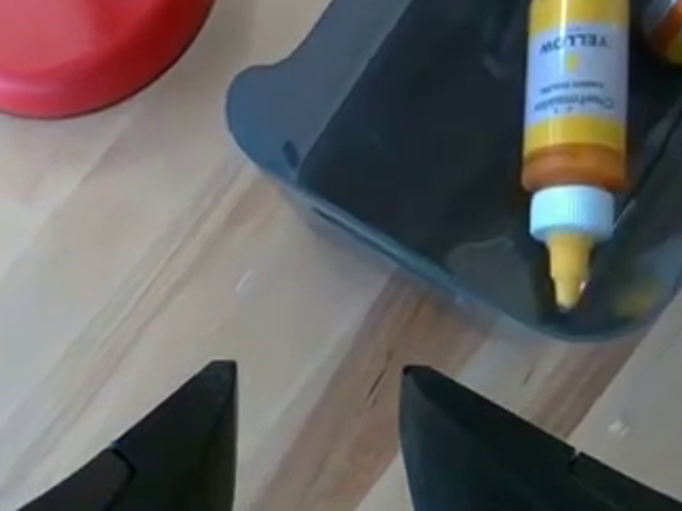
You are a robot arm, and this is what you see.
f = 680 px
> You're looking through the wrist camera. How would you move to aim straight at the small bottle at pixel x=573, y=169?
Shift it 9.6 cm right and 1.1 cm up.
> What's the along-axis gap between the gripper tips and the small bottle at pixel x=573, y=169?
About 14.0 cm.
